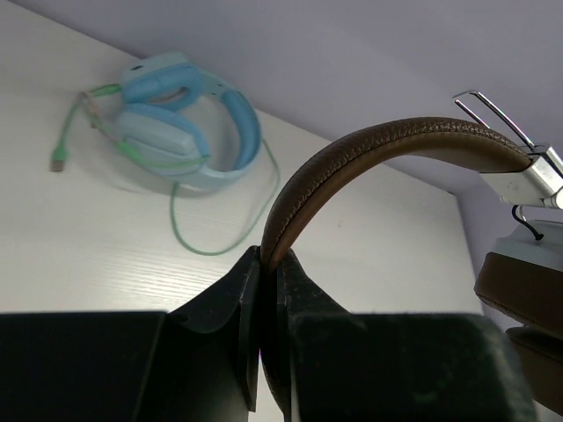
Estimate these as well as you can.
camera to pixel (118, 236) distance pls
I need it in cm. Just the number. 41.7
Distance of pixel (547, 333) from the lens? I need it in cm. Just the number. 14.7
Camera distance of pixel (367, 93)? I need it in cm. Just the number. 60.0
How far does the camera sit from pixel (77, 282)? I need it in cm. Just the number. 37.7
